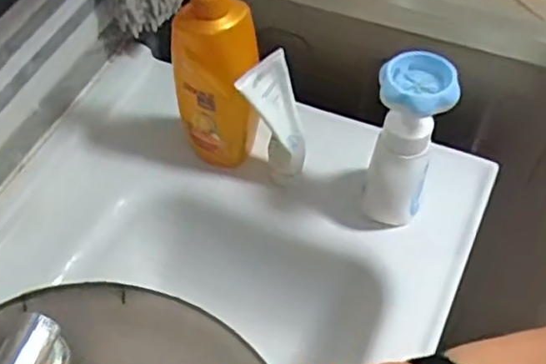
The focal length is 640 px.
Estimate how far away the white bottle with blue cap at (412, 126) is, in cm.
66.4
